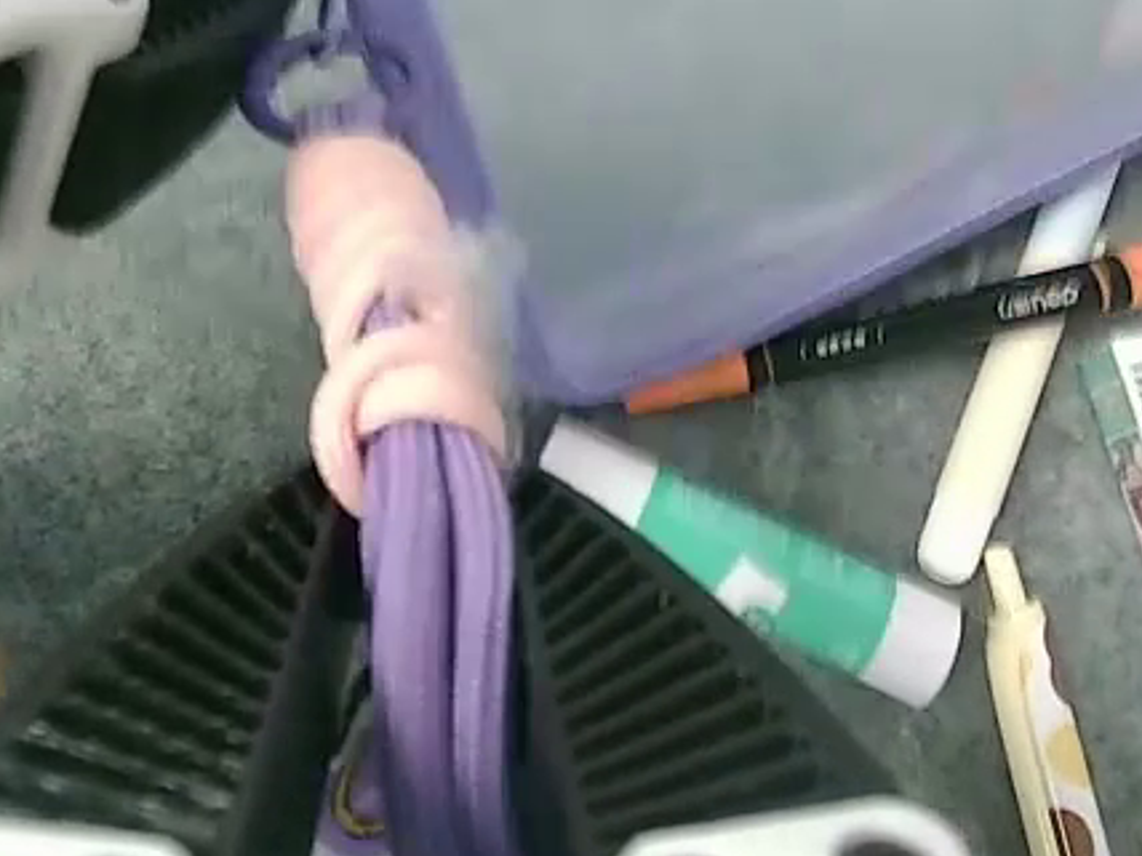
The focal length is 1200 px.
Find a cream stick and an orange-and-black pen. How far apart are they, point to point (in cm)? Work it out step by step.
Cream stick: pixel (1033, 708), depth ≈ 22.1 cm
Orange-and-black pen: pixel (1012, 308), depth ≈ 25.2 cm
Gap in the image plane ≈ 7.2 cm
Depth gap = 25.2 − 22.1 = 3.1 cm
Distance = √(gap in the image plane² + depth gap²) = √(7.2² + 3.1²) = 7.8 cm
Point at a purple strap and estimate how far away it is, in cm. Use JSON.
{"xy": [433, 681], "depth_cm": 9.9}
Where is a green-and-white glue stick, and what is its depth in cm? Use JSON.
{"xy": [756, 566], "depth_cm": 22.2}
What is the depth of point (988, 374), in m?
0.248
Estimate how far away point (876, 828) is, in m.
0.075
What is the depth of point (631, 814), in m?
0.080
